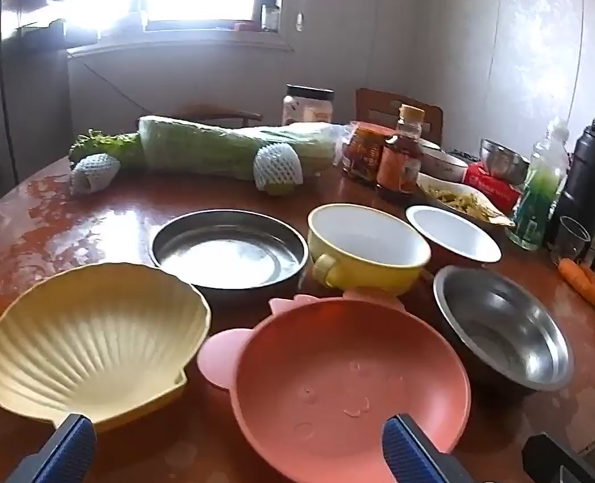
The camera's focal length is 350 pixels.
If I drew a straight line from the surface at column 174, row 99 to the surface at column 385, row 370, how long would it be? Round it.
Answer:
140 cm
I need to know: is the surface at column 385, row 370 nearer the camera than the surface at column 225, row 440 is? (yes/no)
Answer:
no
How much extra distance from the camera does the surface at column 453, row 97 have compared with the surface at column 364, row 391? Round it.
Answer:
118 cm
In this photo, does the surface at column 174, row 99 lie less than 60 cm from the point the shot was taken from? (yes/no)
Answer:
no
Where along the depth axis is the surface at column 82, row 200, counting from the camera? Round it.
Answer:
46 cm
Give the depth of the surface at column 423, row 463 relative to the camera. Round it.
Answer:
8 cm
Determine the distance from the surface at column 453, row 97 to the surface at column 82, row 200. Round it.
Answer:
153 cm
